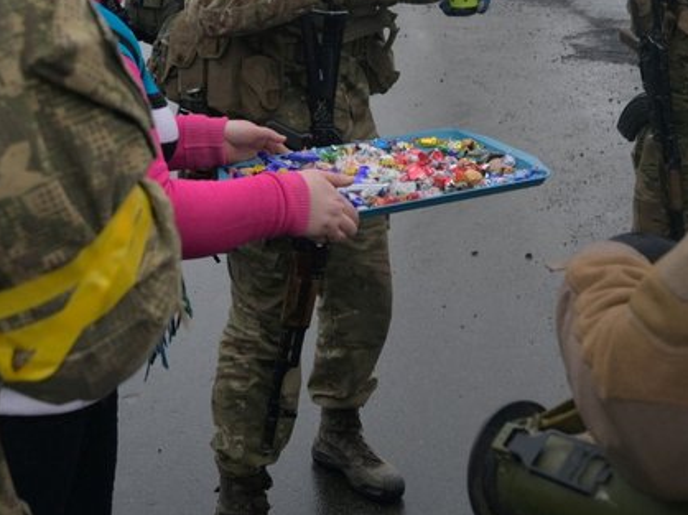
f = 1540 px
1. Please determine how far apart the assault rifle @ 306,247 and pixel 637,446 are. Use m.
1.199
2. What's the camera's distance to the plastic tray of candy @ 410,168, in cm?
264.9
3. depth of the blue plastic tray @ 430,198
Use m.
2.455
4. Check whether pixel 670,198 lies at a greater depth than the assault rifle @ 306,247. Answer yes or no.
Yes
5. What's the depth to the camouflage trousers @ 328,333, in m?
3.014
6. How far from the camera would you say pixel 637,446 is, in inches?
63.7
